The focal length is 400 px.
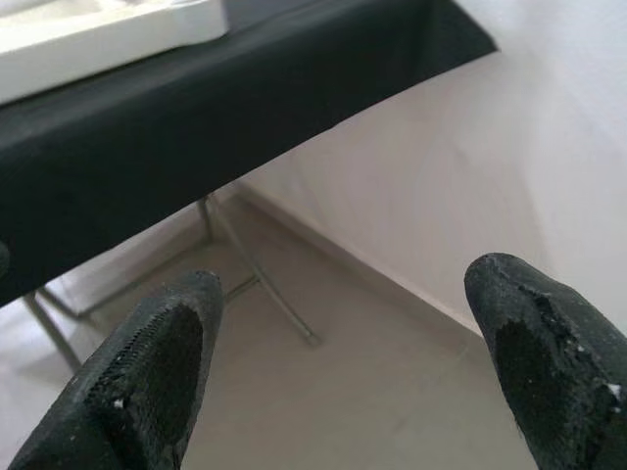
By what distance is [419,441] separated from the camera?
0.77 m

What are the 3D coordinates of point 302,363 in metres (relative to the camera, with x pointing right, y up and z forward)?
(-0.026, -0.299, 0.895)

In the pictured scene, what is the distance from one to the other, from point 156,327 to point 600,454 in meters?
0.08

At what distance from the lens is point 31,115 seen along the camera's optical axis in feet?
1.00

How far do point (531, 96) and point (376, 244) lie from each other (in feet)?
1.64

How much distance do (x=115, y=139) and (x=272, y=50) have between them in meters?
0.16

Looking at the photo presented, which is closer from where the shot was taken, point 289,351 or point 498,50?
point 498,50

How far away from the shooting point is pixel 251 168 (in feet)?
1.28

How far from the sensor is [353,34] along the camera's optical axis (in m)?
0.40

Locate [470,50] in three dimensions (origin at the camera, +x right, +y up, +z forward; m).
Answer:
(0.180, 0.207, 0.454)

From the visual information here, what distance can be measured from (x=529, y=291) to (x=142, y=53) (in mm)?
417

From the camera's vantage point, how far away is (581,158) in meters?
0.48

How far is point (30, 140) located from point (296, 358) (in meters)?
0.73

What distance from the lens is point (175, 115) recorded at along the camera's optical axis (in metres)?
0.33

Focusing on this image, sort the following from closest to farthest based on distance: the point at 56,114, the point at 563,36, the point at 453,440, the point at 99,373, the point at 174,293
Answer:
the point at 99,373 → the point at 174,293 → the point at 56,114 → the point at 563,36 → the point at 453,440

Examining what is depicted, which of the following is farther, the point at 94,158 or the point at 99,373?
the point at 94,158

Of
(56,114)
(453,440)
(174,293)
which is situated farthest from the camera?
(453,440)

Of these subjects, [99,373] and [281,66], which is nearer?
[99,373]

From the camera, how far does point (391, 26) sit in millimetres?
416

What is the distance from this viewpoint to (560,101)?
45.8cm

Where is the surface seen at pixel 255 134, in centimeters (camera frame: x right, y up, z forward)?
(-5.6, 9.2, 37.9)

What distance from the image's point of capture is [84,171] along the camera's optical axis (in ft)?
1.01

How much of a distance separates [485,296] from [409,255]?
779 mm
